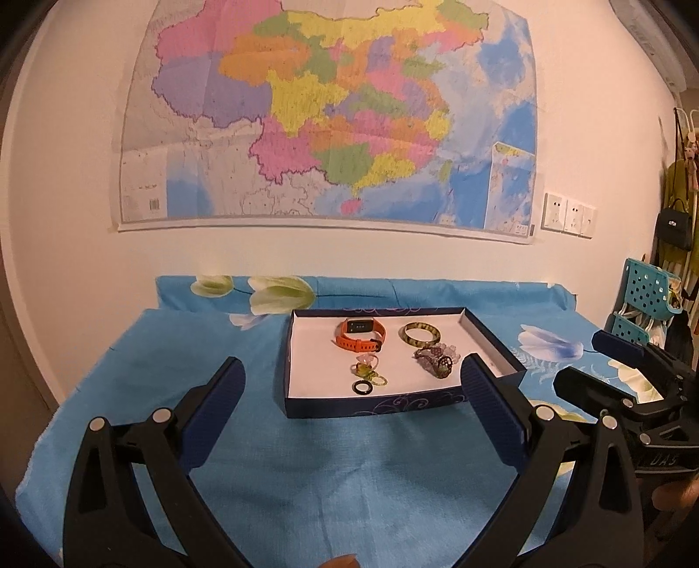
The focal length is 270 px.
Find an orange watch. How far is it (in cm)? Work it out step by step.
Pixel: (350, 326)
Edge pixels: (336, 335), (385, 335)
Size in the image = 385 − 336 = 49 px
Actual size ≈ 7.3 cm
Distance = focal length × actual size ÷ size in the image = 270 × 7.3 ÷ 49 = 40.2 cm
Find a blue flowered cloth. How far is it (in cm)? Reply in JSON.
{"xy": [404, 490], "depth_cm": 17.5}
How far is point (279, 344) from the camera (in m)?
0.36
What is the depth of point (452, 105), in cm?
40.2
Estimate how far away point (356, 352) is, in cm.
35.9
